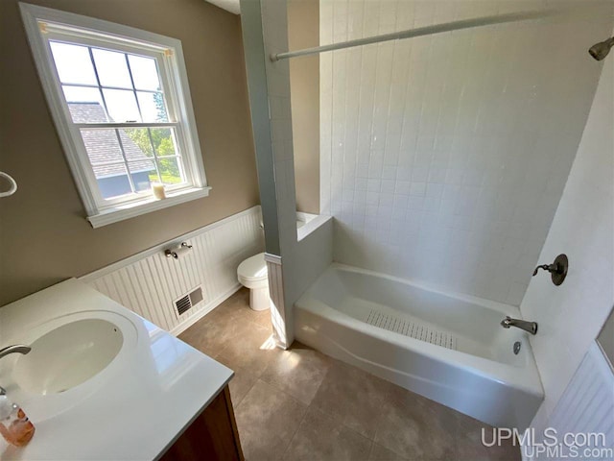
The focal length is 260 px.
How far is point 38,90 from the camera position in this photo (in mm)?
1177

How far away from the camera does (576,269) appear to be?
1111 millimetres

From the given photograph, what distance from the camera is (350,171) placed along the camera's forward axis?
78.4 inches

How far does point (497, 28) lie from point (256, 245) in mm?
2349

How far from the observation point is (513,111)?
141cm

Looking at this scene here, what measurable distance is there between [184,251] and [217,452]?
52.2 inches

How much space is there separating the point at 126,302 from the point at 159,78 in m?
1.49

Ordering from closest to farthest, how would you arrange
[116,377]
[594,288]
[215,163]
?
[116,377] → [594,288] → [215,163]

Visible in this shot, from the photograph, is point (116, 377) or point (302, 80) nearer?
point (116, 377)

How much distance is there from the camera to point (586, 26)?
3.89 ft

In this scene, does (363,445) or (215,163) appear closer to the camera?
(363,445)

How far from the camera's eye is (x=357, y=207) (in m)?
2.08

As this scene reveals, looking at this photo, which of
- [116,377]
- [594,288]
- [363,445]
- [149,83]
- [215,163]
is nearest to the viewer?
[116,377]

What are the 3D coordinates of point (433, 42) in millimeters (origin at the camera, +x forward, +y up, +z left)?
(1489, 1094, -736)

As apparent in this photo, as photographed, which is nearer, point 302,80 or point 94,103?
point 94,103

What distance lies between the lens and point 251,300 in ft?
7.36

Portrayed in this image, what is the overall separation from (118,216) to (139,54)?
1.01 metres

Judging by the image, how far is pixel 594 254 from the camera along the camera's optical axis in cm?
99

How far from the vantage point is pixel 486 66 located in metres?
1.41

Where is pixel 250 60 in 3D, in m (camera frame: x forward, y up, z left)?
(1.24, 0.83, 0.27)

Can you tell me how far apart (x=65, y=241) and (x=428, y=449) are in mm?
2155

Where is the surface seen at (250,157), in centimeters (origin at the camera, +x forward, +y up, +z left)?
(240, 69, 53)

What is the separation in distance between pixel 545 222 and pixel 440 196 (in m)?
0.58
